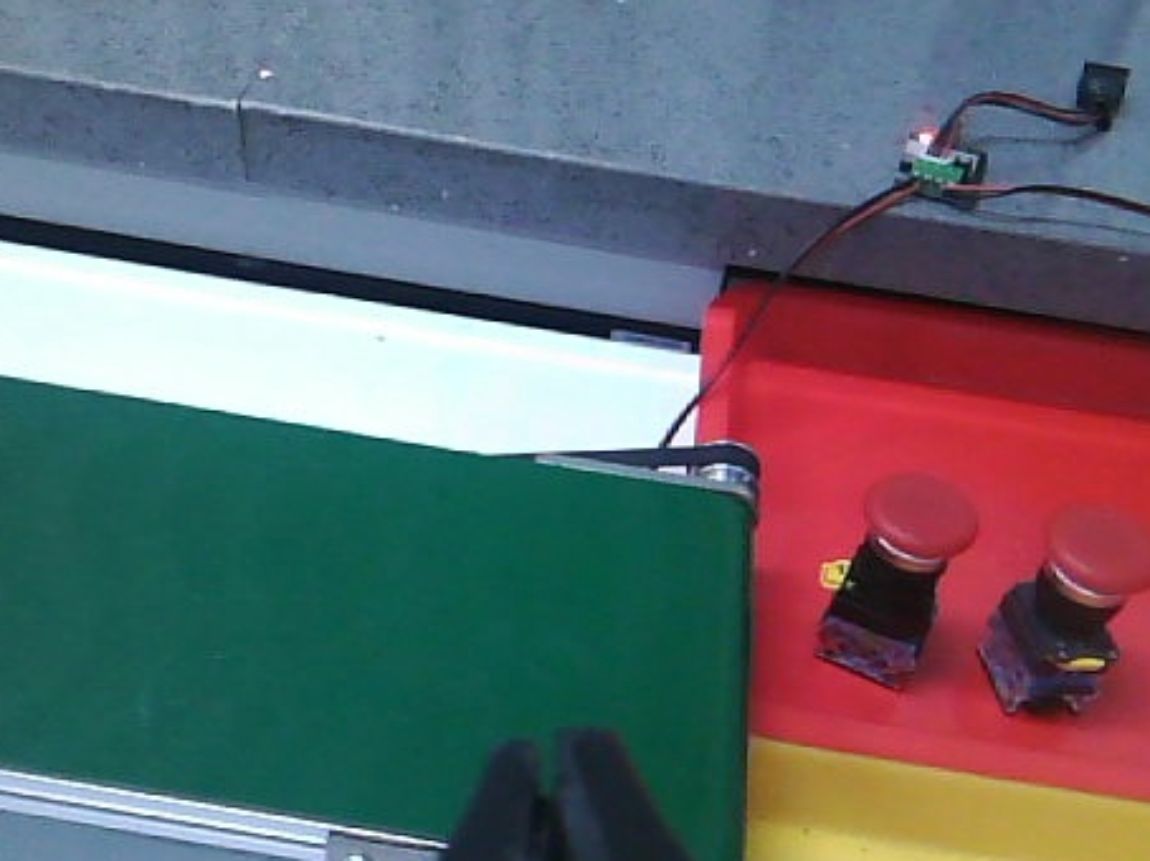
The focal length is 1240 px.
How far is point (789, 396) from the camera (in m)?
0.58
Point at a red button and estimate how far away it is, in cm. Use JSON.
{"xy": [918, 512], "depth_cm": 42.0}
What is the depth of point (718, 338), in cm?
55.9
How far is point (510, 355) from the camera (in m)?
0.58
